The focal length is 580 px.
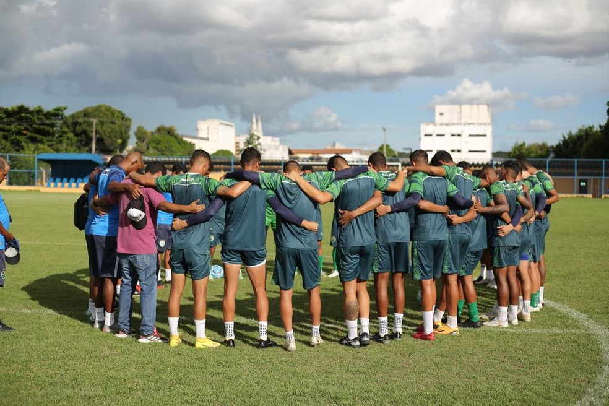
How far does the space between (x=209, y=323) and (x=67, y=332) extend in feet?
5.96

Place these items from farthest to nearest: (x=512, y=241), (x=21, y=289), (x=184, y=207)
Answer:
(x=21, y=289)
(x=512, y=241)
(x=184, y=207)

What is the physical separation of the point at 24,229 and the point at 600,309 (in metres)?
18.5

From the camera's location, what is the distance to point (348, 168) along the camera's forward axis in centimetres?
706

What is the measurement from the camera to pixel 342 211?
6.94 metres

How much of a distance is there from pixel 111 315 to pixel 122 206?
152 cm

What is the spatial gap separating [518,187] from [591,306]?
242 centimetres

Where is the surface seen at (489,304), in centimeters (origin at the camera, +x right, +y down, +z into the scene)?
(311, 170, 983)

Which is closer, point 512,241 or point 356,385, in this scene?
point 356,385

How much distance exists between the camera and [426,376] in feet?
19.1

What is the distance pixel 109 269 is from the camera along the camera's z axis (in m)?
7.59

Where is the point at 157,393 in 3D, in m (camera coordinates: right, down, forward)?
(-1.32, 1.71, 5.25)

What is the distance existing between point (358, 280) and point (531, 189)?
3.53 metres

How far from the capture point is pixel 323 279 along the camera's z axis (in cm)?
1185

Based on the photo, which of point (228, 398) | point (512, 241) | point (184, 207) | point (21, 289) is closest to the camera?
point (228, 398)

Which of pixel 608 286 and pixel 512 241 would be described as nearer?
pixel 512 241

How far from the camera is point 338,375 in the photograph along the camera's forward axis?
19.1 feet

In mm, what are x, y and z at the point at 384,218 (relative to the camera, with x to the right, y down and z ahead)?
(998, 189, 7262)

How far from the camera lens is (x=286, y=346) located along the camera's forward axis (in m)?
6.76

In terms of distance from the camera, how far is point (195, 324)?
22.6 feet

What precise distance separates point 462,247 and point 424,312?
41.2 inches

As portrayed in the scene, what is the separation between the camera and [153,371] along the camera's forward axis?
589 centimetres
